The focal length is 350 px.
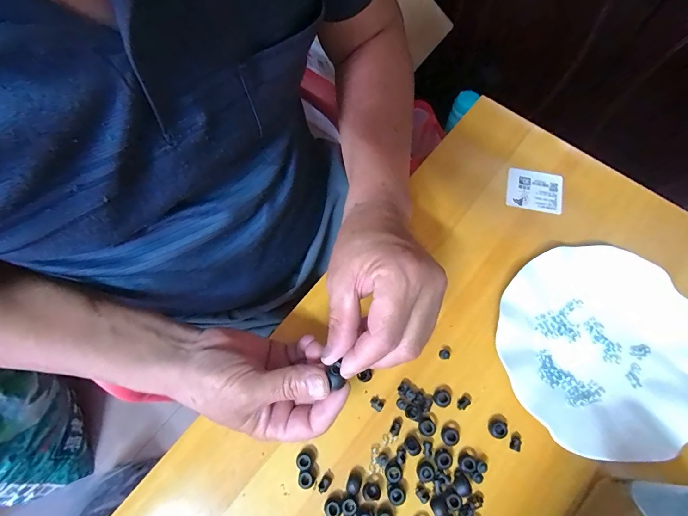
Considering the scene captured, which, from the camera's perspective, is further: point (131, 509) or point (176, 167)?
point (131, 509)

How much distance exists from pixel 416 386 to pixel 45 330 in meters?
0.314

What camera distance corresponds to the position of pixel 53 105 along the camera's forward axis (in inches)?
6.35

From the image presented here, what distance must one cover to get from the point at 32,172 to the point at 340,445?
0.978 feet

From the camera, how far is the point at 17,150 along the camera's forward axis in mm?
161

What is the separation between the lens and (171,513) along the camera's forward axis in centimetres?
29.9

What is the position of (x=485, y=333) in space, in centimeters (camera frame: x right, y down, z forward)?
(13.9, 7.4, 34.0)

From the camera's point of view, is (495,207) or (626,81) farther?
(626,81)

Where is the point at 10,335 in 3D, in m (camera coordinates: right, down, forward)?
(-0.256, 0.060, 0.267)

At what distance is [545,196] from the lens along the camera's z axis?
0.387 meters

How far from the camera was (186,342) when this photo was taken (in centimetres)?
27.0

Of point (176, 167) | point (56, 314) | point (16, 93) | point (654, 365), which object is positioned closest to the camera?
point (16, 93)

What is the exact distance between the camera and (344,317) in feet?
0.778

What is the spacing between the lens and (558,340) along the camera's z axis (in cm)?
33.2

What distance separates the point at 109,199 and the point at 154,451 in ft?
2.476

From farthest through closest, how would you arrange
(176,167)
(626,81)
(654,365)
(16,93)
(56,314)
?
(626,81) → (654,365) → (56,314) → (176,167) → (16,93)

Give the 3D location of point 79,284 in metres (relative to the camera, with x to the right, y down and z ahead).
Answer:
(-0.238, 0.023, 0.312)

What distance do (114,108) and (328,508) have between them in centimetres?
32.7

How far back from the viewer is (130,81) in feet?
0.574

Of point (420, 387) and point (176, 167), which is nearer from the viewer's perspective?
point (176, 167)

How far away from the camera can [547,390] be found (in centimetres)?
31.3

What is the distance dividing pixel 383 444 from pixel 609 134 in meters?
0.743

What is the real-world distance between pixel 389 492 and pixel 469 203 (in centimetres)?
29.6
